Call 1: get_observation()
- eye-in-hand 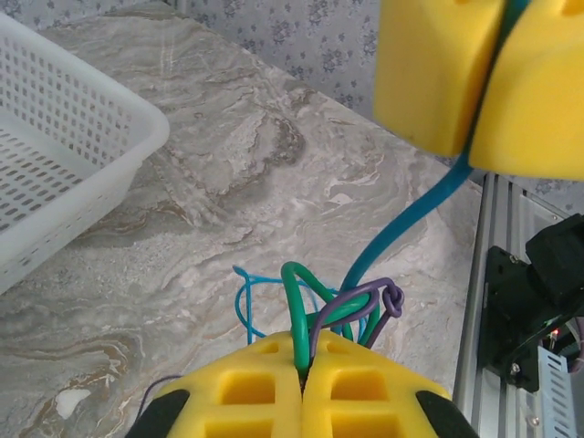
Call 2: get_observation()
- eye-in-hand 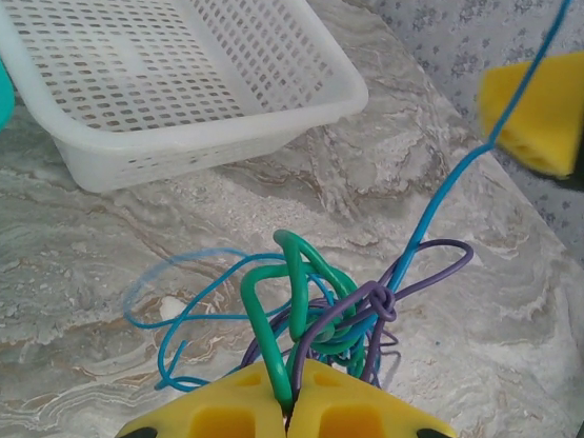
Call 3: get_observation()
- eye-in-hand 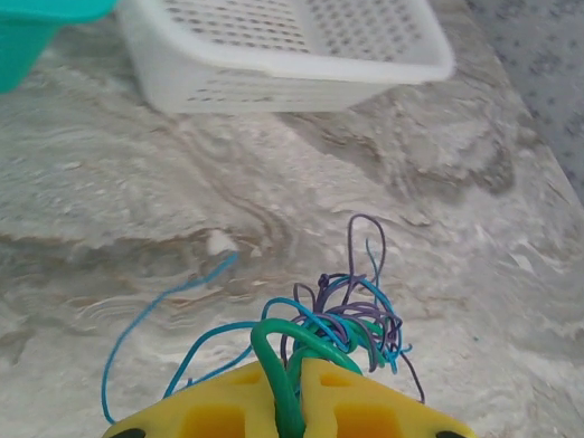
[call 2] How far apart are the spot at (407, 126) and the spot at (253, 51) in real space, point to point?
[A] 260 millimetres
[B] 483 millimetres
A
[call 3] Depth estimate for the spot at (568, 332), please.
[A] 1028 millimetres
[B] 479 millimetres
B
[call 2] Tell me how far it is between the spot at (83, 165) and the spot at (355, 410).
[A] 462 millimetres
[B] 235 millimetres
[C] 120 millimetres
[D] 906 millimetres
B
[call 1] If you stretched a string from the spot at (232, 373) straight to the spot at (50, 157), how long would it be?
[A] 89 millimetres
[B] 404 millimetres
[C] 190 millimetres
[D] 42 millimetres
B
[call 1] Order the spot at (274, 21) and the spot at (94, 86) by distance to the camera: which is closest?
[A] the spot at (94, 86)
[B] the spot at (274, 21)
A
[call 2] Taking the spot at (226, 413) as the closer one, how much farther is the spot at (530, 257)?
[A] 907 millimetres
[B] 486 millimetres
B
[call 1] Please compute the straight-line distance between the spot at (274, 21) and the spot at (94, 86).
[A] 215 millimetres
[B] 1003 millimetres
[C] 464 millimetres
C
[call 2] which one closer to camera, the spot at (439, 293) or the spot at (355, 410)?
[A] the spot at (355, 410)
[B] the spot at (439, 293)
A
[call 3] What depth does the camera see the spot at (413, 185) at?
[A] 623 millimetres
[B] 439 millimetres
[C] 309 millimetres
B
